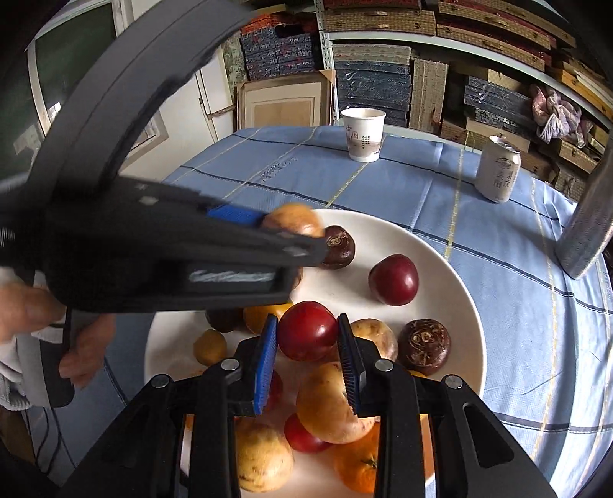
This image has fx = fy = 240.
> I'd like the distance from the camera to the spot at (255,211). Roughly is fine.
16 centimeters
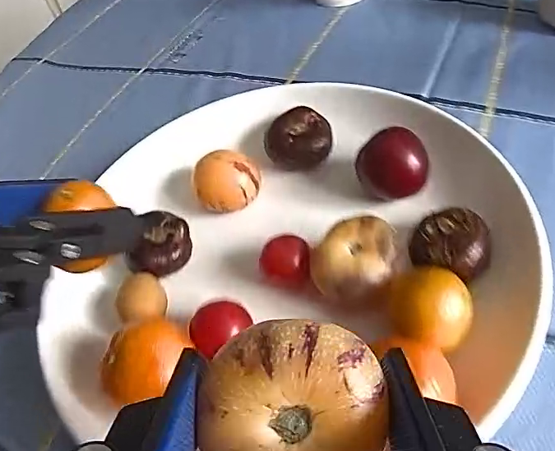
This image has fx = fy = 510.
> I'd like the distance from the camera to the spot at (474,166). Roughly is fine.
26 centimeters
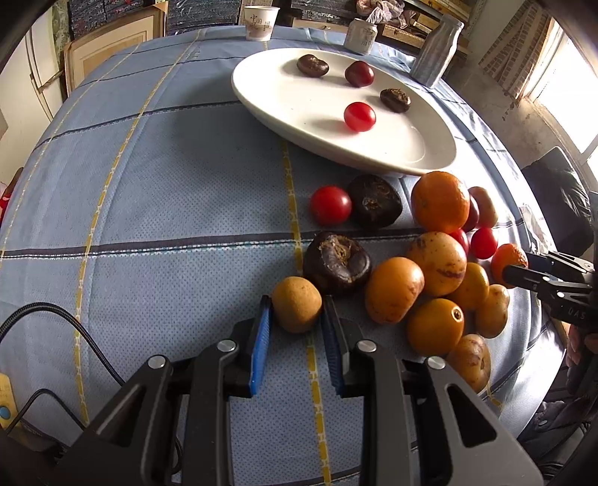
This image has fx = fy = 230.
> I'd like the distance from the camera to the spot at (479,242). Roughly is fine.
16 centimeters
